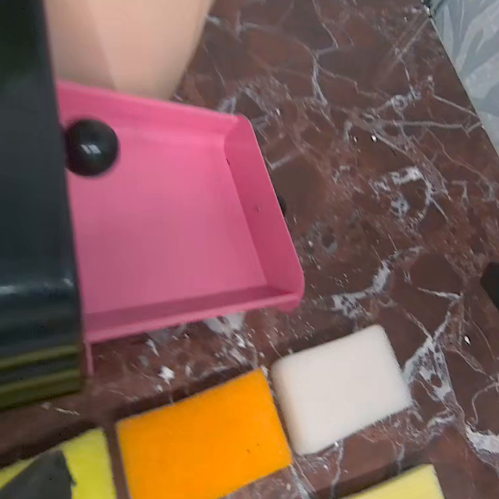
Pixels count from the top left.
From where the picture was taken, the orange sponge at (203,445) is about 31.6 cm away.
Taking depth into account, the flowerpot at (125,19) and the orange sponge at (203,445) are 27.7 cm apart.
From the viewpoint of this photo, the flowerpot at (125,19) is 27.9 cm away.
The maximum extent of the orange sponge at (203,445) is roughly 11.4 cm.
